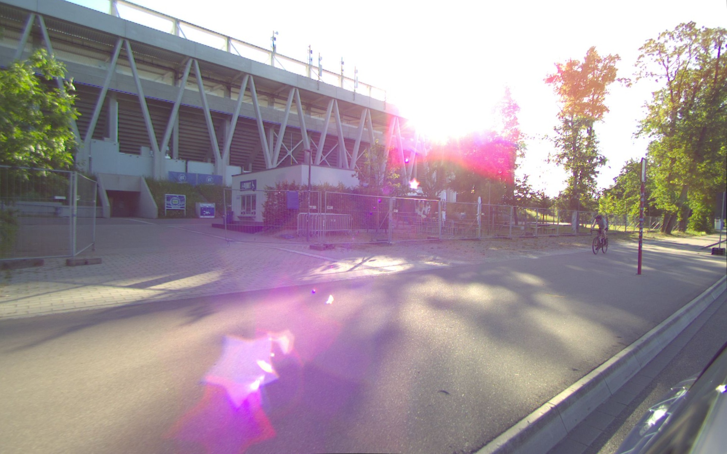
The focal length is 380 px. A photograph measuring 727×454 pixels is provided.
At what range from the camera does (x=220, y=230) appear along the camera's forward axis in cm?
2045

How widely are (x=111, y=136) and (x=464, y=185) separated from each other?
1866 inches

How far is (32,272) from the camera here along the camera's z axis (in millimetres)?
7163

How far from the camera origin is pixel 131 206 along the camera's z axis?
45.5 metres

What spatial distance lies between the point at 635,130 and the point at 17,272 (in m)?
60.4

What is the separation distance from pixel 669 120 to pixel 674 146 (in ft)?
14.9

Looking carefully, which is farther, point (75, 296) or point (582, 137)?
point (582, 137)

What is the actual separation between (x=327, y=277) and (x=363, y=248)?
19.2 ft

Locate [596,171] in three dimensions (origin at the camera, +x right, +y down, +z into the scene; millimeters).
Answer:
(27366, -5633, 43286)

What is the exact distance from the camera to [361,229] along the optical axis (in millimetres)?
22444

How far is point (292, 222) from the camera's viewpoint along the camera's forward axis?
64.6 feet

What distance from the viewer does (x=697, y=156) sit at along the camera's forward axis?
37.5 m

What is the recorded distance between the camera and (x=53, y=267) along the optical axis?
25.4 ft

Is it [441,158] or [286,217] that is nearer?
[286,217]

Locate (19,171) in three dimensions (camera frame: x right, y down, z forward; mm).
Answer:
(-7985, -1158, 8848)

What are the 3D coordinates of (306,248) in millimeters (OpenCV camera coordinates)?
(-1795, 864, 12884)

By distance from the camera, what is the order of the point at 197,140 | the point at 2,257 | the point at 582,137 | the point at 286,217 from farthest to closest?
1. the point at 197,140
2. the point at 582,137
3. the point at 286,217
4. the point at 2,257

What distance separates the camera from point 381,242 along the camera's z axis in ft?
51.0

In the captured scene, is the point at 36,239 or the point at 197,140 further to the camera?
the point at 197,140

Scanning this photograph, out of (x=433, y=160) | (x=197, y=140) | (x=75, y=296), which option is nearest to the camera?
(x=75, y=296)

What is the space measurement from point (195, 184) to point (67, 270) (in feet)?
144

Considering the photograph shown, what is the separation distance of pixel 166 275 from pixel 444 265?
21.9ft

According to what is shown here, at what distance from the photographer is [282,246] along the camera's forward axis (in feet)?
43.2
